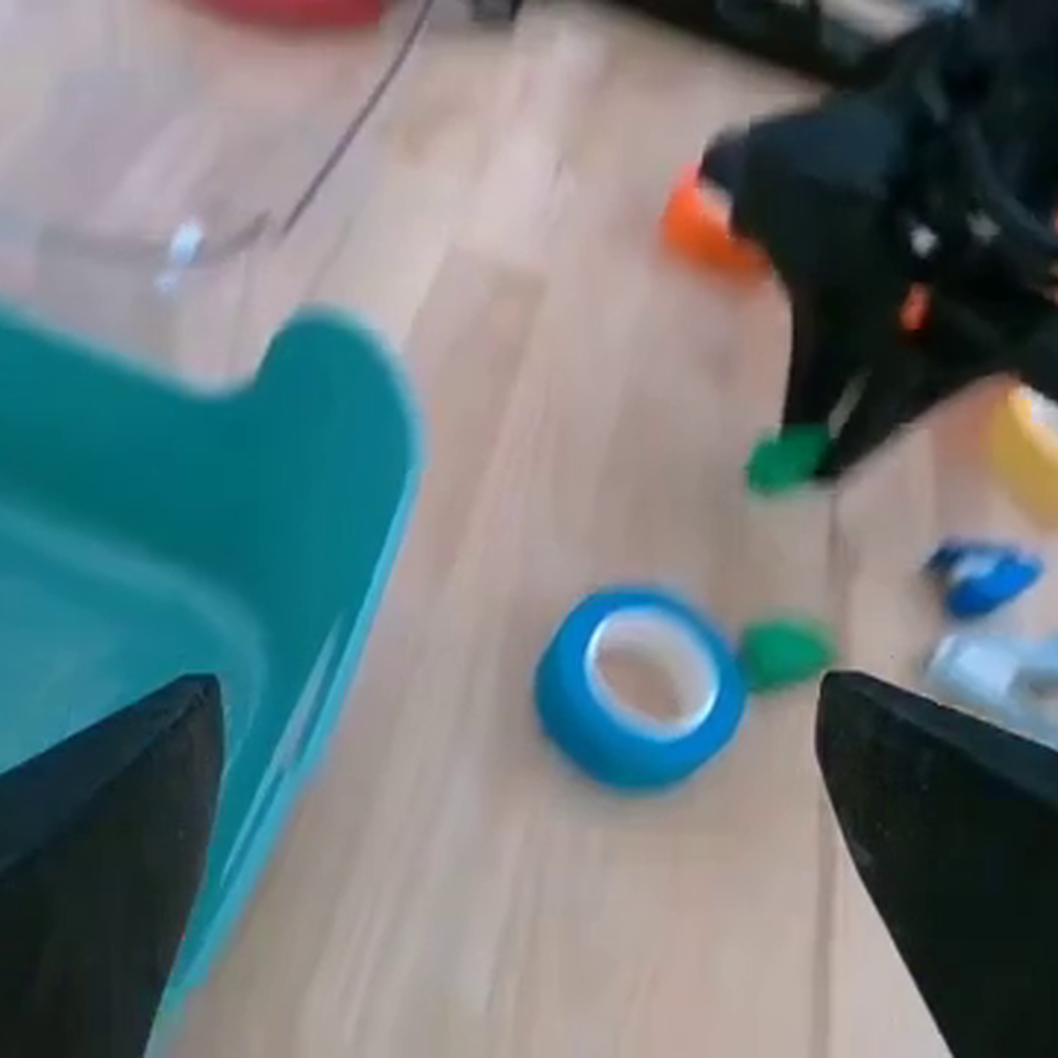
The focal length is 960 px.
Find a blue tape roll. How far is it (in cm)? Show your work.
Position in the image: (639, 750)
Opposite edges: (568, 619), (707, 759)
Apparent span = √((707 − 568)² + (759 − 619)²) = 197 px
Actual span ≈ 5.8 cm
Distance = focal length × actual span ÷ apparent span = 960 × 5.8 ÷ 197 = 28.3 cm
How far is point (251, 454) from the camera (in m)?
0.254
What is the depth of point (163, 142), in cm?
42.6
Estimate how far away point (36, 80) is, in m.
0.430
